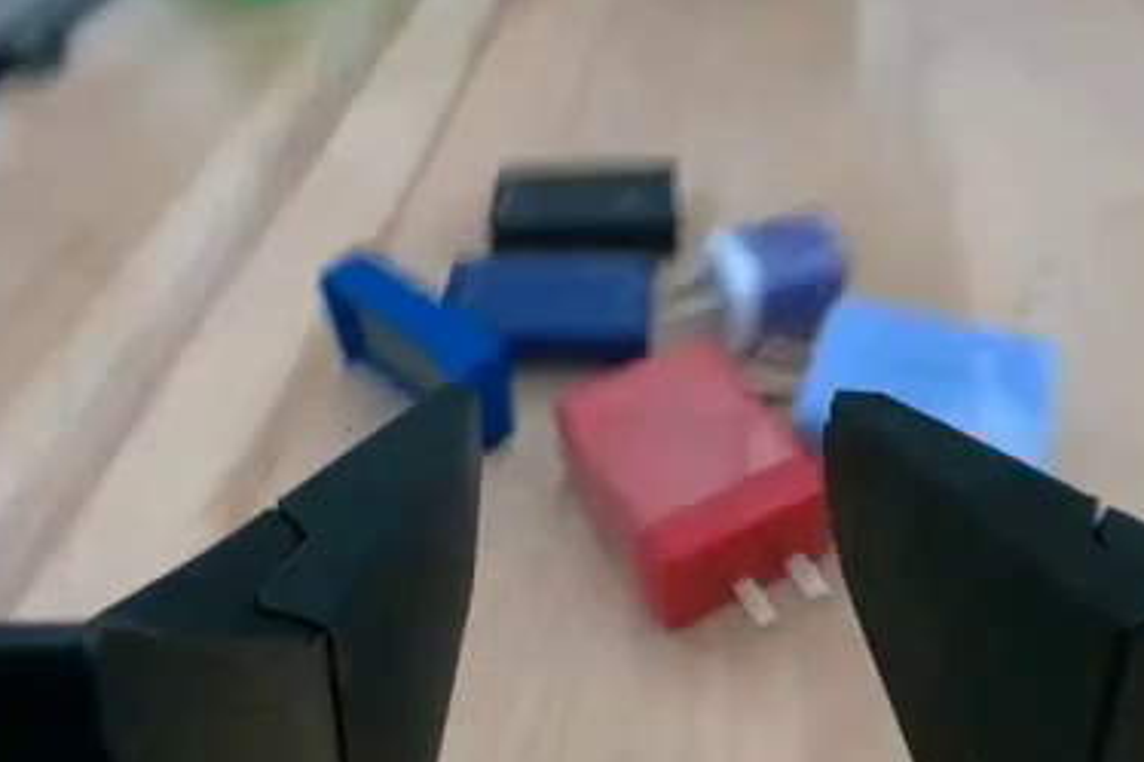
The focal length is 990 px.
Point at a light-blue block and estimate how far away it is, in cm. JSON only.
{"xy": [965, 371], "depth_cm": 23.4}
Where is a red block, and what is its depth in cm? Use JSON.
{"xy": [692, 472], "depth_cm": 22.0}
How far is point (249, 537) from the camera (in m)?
0.069
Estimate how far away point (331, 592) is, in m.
0.062
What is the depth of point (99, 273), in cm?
34.2
